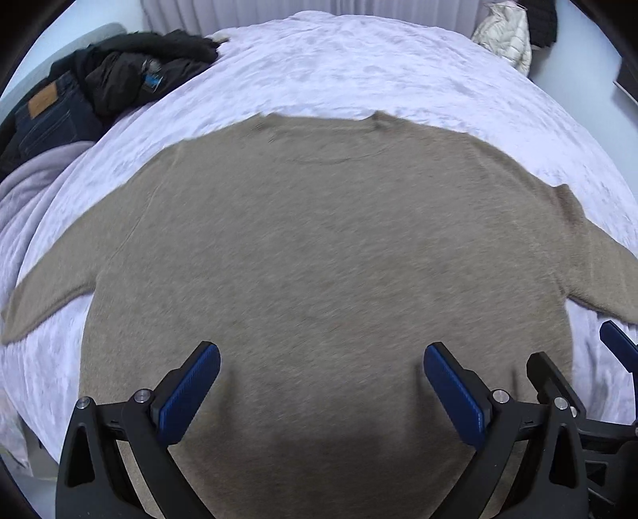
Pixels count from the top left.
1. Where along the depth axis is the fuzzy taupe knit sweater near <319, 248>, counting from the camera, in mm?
161mm.
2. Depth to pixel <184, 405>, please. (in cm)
6.9cm.
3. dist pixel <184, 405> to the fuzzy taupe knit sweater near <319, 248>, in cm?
12.2cm.
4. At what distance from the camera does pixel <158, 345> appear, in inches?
5.3in.
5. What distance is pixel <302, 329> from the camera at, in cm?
13.9cm.
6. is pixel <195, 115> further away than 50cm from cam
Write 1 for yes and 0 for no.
0
